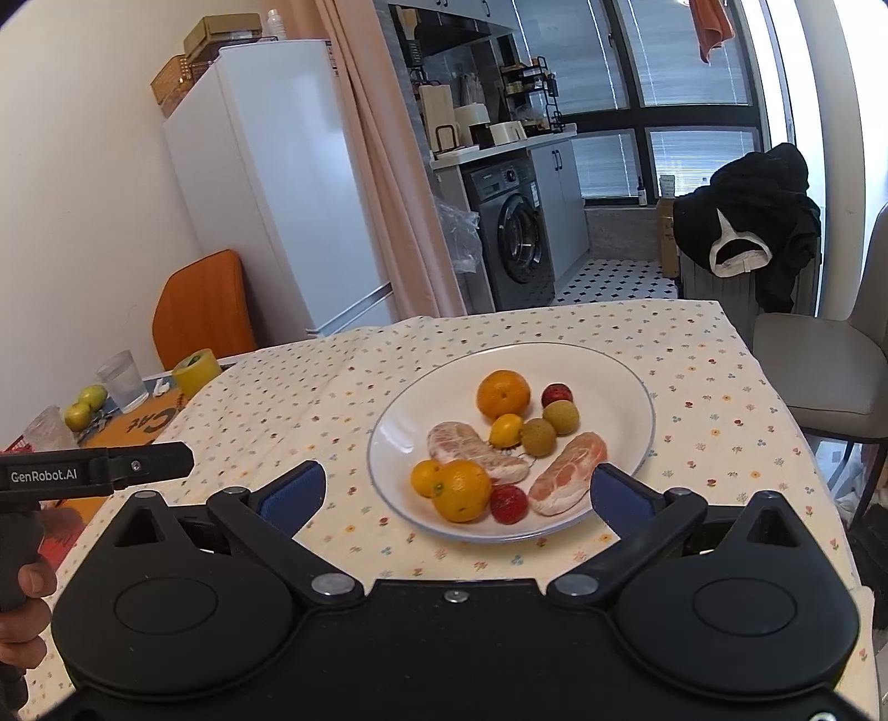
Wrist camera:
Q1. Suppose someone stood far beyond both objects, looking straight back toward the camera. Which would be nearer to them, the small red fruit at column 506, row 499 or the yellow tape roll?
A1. the yellow tape roll

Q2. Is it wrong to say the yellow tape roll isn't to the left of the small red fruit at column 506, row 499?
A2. yes

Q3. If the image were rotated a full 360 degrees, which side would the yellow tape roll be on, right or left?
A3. left

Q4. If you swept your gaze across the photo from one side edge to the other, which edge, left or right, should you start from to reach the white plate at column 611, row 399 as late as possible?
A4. left

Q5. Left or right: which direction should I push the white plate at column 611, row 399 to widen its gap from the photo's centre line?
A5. right

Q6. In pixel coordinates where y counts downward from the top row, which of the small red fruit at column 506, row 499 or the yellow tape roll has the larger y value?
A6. the small red fruit

